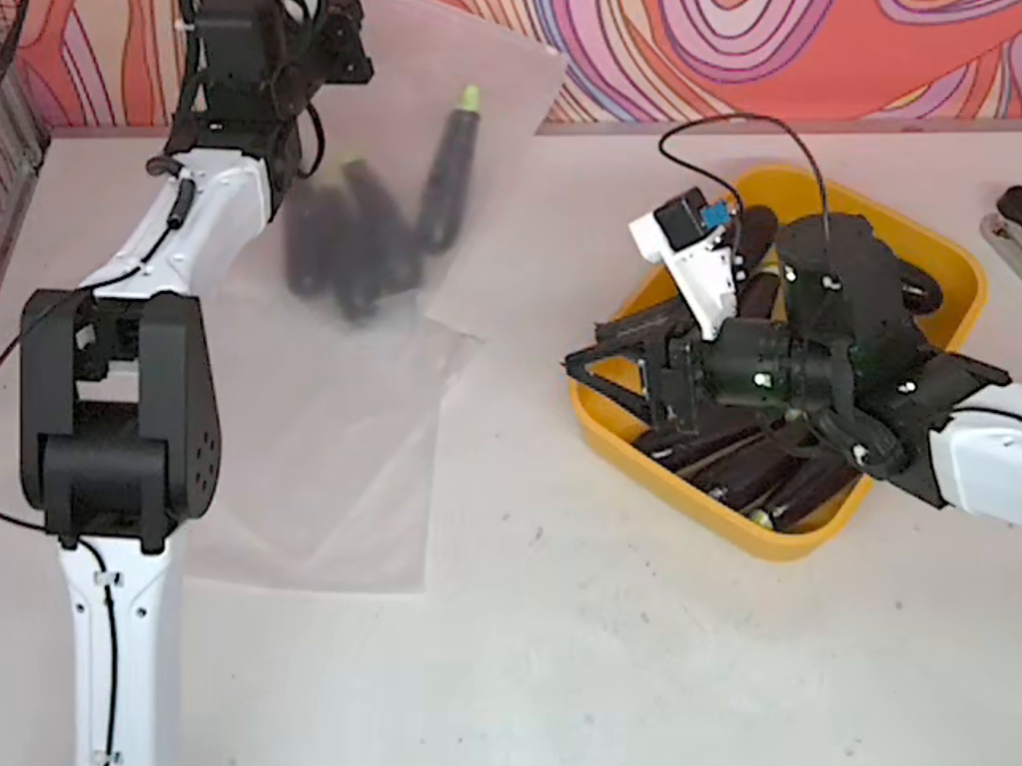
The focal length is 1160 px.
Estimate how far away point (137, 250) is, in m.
0.672
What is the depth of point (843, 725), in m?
0.853
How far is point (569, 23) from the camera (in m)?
1.172
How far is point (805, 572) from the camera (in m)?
0.917
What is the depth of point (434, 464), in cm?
97.8
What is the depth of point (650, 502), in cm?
95.7
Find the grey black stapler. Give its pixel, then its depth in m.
(1018, 232), 1.104 m
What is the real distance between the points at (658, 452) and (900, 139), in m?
0.510
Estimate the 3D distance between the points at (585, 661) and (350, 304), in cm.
37.2
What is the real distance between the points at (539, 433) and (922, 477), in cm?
41.0
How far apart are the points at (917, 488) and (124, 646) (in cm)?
44.3
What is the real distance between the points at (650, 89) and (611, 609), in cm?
56.0
